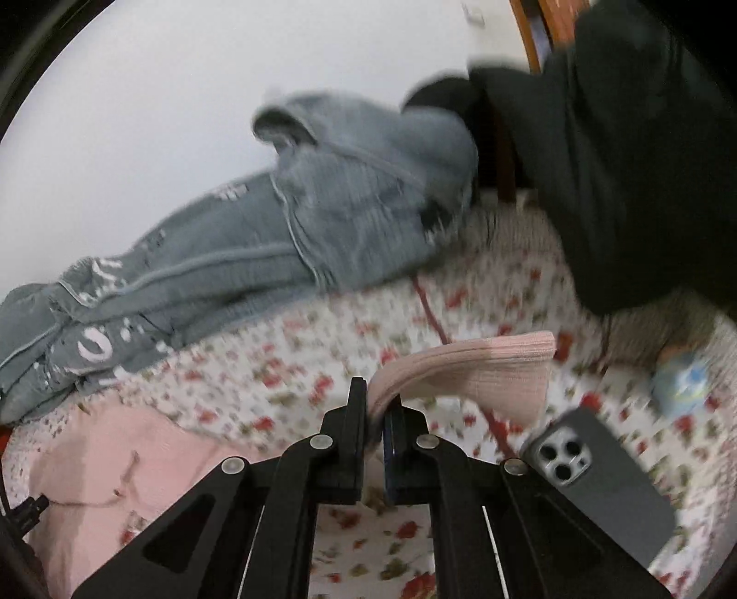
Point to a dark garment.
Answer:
[636, 152]

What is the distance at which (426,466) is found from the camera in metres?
0.069

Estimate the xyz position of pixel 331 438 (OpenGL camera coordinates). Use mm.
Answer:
(-12, -35, -75)

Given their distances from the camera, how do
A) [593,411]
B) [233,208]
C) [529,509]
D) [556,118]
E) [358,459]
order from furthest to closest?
[233,208] > [593,411] > [556,118] > [358,459] > [529,509]

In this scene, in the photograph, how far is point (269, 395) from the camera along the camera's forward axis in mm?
280

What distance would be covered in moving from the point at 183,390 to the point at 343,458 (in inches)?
13.99

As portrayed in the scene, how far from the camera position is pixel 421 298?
15.01 inches

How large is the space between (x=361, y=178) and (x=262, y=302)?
240 millimetres

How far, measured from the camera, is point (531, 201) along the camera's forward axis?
1.478ft

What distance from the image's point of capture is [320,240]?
0.392 m

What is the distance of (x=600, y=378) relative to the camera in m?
0.181

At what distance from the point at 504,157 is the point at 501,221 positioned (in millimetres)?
125

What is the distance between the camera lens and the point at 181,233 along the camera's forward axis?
416mm

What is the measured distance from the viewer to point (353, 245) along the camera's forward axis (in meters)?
0.389

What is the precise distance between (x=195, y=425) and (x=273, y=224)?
0.300m

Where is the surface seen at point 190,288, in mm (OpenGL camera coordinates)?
(-279, 40, -368)

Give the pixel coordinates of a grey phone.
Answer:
[599, 479]

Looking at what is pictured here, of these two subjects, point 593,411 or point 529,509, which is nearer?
point 529,509

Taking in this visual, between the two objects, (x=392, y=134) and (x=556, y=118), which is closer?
(x=556, y=118)
